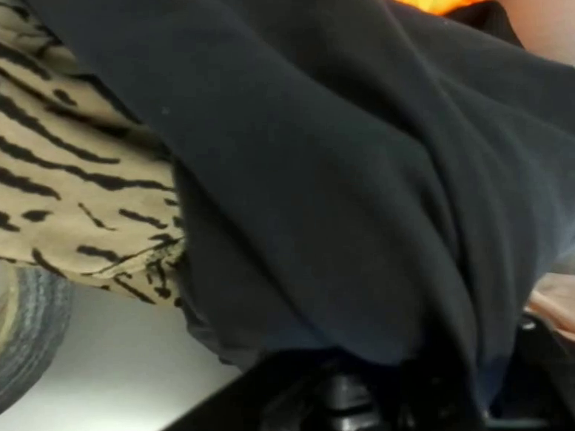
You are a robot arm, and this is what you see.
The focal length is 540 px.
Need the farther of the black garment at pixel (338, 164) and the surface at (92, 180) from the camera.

The surface at (92, 180).

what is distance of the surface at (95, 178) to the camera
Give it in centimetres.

13 centimetres.

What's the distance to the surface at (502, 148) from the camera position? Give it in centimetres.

11 centimetres.

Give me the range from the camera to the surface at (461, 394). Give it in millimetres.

91 millimetres.

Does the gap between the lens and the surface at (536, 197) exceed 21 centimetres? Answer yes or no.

No.

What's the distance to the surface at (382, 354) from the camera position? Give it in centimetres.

10 centimetres.

